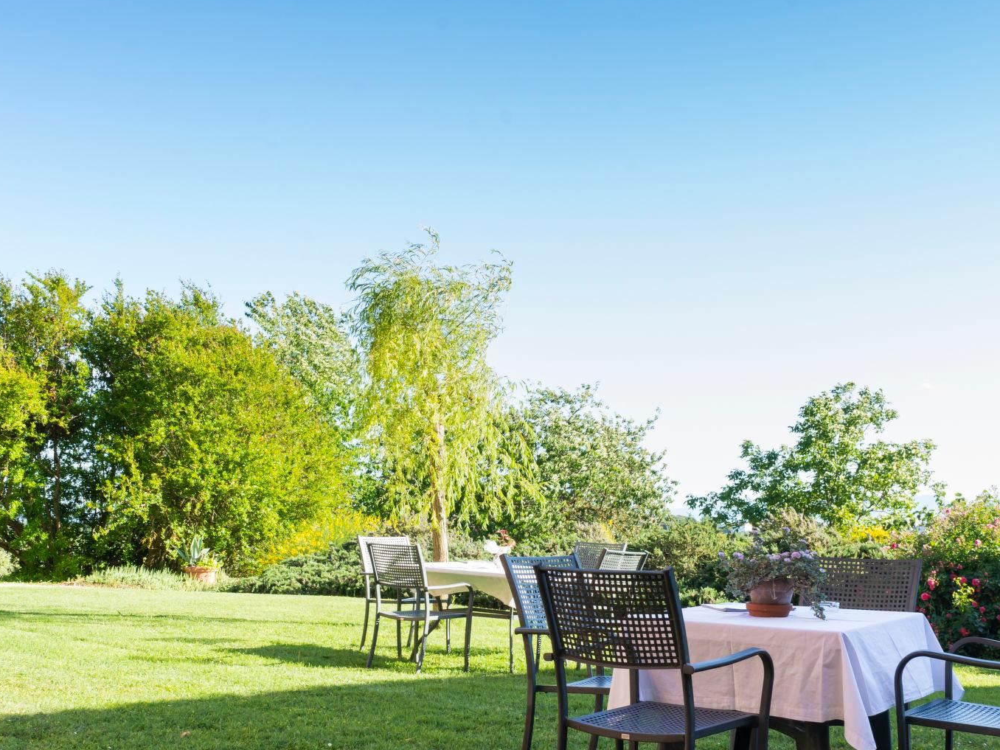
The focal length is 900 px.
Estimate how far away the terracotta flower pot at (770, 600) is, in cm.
407.8
